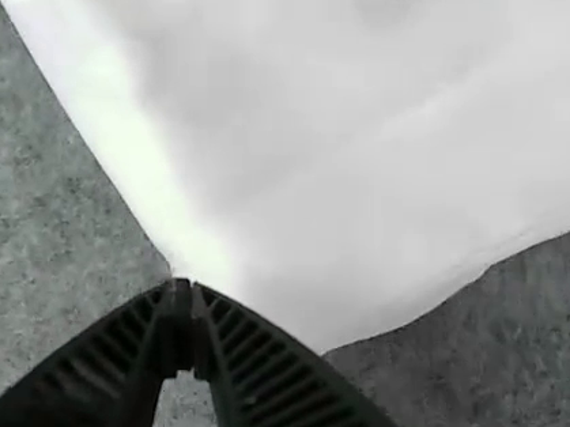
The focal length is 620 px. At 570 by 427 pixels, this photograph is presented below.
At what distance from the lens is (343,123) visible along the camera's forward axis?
0.548 ft

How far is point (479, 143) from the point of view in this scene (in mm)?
170

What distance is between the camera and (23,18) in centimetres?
15.0

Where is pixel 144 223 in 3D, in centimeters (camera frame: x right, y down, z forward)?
(-3.8, 0.3, 16.4)

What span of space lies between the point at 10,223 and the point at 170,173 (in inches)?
2.08

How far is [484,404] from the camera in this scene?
7.93 inches

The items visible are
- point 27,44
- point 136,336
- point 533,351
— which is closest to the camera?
point 136,336

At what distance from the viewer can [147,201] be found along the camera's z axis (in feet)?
0.531

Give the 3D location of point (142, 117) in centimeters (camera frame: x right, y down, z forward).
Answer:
(-3.7, -2.5, 15.8)

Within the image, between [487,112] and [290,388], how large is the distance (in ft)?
0.353

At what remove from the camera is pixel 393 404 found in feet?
0.652

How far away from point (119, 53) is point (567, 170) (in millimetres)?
120

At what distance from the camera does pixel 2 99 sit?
6.50 inches

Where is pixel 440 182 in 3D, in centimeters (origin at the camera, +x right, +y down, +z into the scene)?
(4.0, -0.8, 16.6)

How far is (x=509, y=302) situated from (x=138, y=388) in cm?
13.3

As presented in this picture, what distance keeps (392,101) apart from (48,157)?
0.097m

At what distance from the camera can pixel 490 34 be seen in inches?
6.82

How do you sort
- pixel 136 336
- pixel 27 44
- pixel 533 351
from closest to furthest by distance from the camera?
1. pixel 136 336
2. pixel 27 44
3. pixel 533 351

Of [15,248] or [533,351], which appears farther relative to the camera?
[533,351]

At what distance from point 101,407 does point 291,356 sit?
0.031 meters

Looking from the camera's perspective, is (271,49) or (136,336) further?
(271,49)

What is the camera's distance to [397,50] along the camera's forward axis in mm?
170

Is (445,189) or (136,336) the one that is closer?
(136,336)
